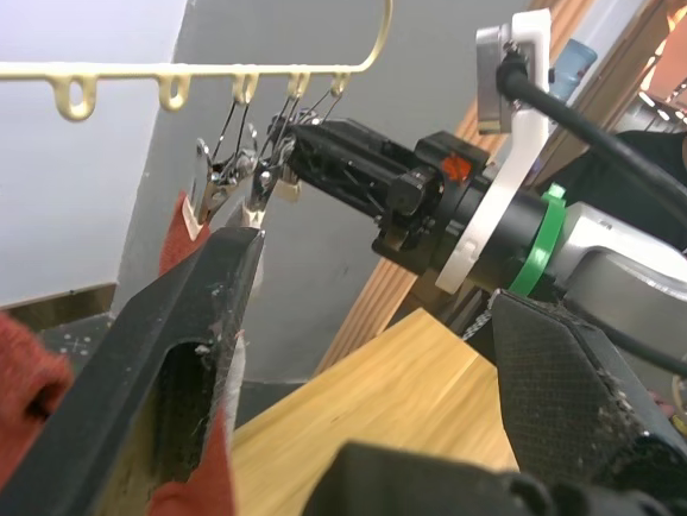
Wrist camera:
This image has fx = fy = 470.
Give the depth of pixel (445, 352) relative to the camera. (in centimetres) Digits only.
50.7
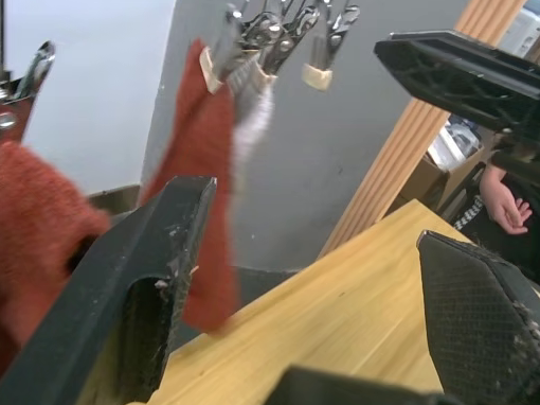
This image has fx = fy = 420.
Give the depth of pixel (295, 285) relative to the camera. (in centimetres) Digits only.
39.7
